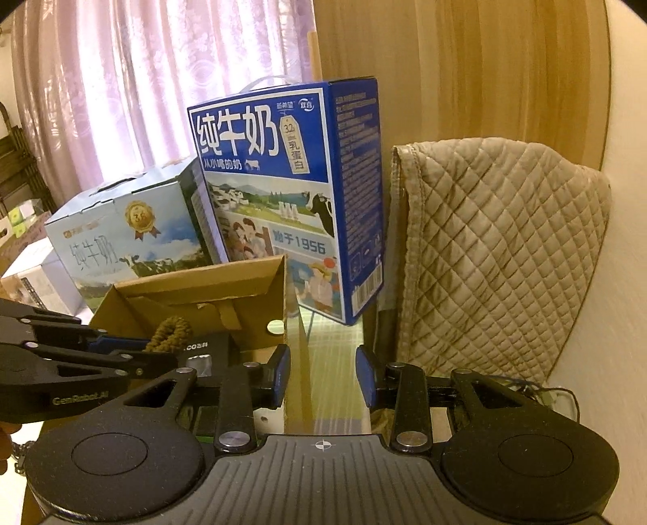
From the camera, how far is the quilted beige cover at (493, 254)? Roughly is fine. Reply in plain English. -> I'd estimate 40 cm.
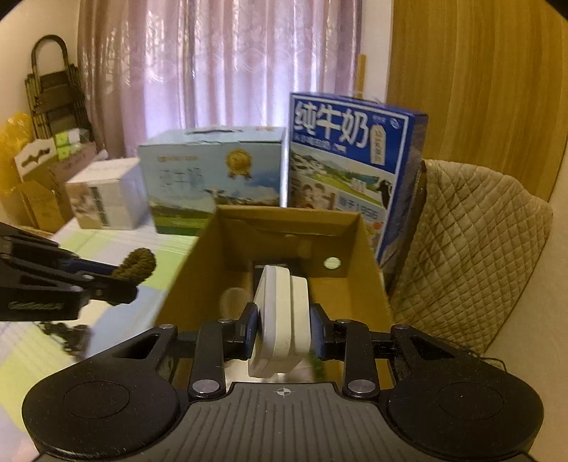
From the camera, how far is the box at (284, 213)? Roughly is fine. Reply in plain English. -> I'd estimate 38 cm.
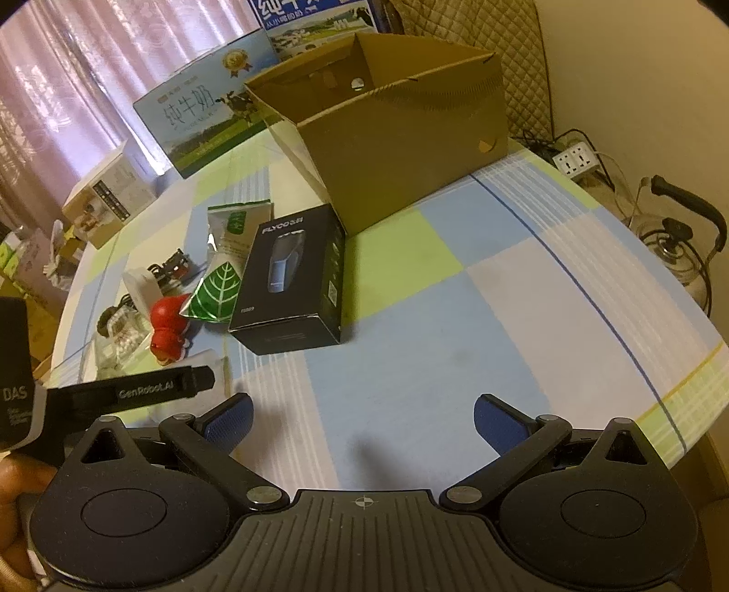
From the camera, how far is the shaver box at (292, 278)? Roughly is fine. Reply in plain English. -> I'd estimate 26 cm.
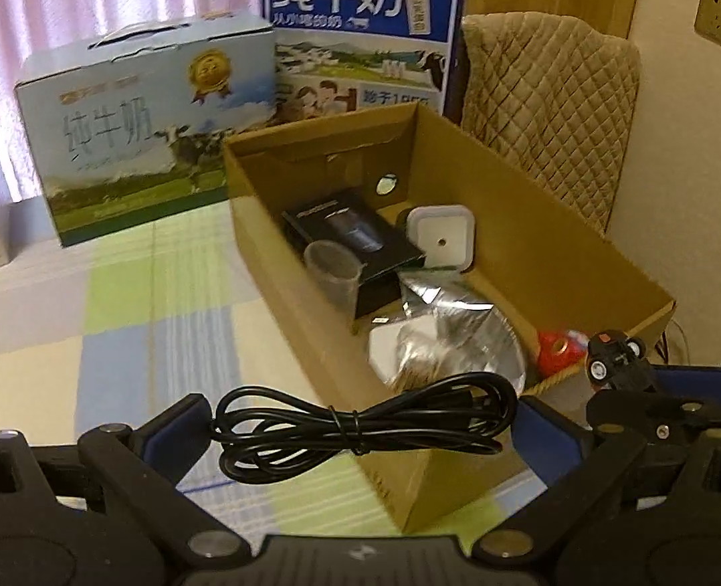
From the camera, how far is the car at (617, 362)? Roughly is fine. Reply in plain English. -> I'd estimate 19 cm.
